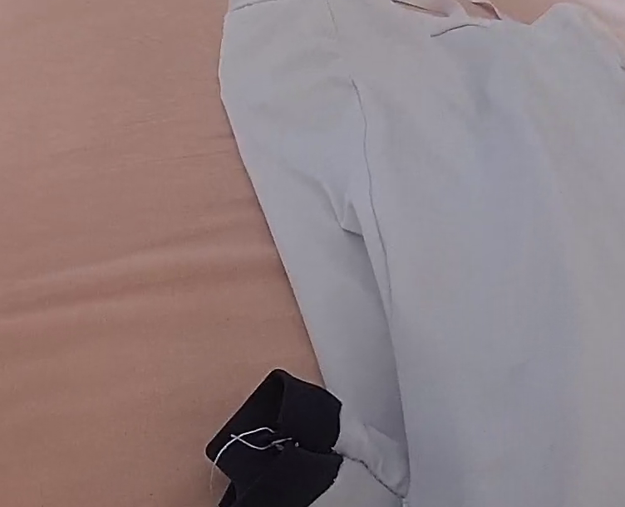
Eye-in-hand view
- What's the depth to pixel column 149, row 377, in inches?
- Depth: 6.1 in.
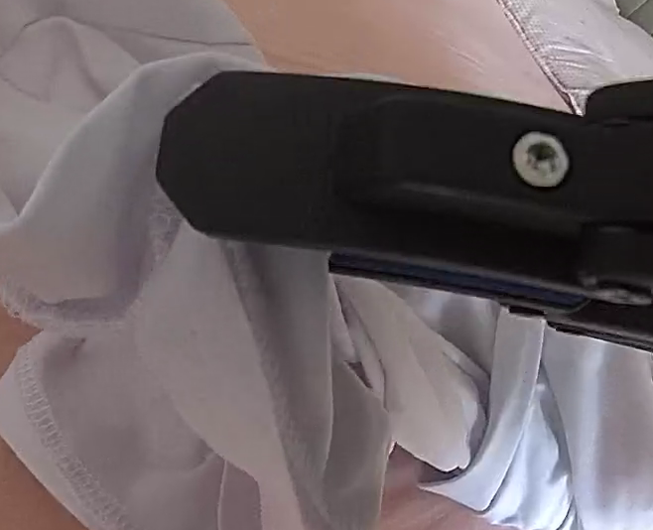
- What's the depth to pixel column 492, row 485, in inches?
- Depth: 8.7 in.
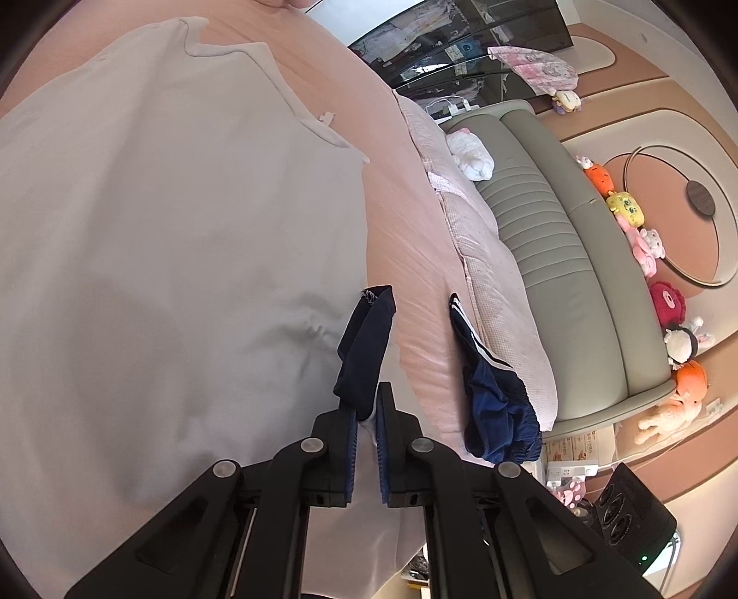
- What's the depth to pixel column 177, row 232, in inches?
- Depth: 4.7 in.
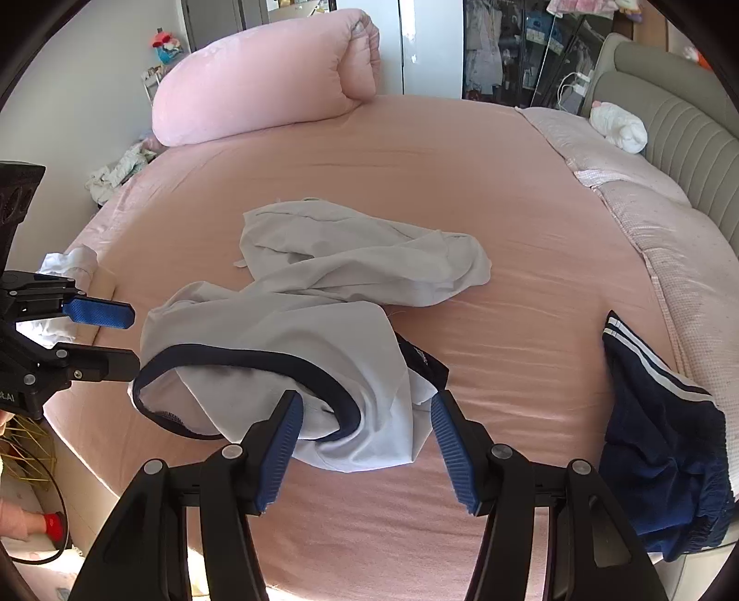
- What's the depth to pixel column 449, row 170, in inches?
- Depth: 18.0 in.
